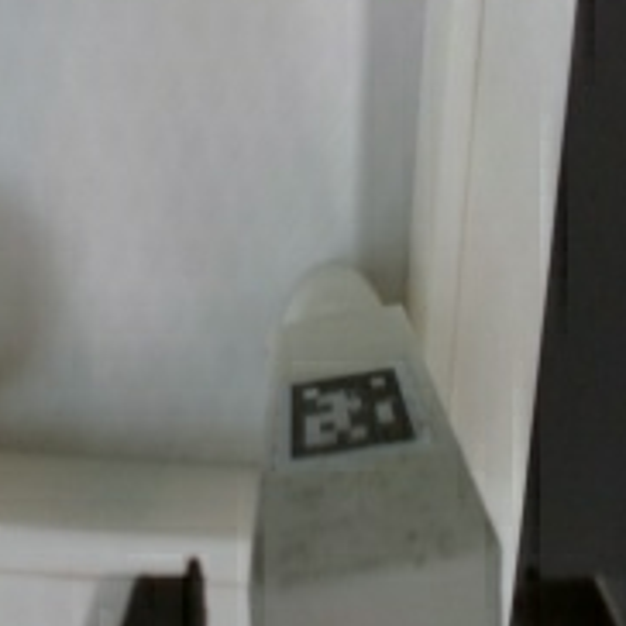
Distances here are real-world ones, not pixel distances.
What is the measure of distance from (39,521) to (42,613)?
1.3 centimetres

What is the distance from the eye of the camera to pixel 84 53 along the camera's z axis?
14.1cm

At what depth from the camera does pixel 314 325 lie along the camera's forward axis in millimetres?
119

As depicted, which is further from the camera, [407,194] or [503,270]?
[407,194]

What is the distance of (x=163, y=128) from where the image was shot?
0.143m

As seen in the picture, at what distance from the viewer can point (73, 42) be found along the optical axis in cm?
14.0

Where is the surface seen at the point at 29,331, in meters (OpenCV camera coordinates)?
(-0.077, 0.003, 0.150)

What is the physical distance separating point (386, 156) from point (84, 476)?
95mm

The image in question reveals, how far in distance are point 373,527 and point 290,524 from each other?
0.010 metres

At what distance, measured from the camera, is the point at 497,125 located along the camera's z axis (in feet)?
0.390

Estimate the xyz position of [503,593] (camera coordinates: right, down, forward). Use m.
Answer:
(0.048, 0.040, 0.135)

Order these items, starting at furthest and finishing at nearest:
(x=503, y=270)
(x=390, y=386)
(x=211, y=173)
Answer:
(x=211, y=173)
(x=503, y=270)
(x=390, y=386)

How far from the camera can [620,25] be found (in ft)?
0.471

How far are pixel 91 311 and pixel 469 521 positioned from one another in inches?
4.61

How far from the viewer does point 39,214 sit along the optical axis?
146 mm

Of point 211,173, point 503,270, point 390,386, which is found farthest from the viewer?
point 211,173

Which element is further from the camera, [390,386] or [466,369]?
[466,369]

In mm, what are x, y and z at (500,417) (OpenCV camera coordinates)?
(45, 14, 129)

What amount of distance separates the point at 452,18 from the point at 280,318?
6.3 centimetres

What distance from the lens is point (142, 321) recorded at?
150mm

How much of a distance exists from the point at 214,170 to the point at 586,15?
0.331 ft

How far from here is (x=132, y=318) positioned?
15.0 centimetres

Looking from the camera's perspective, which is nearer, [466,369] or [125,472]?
[466,369]
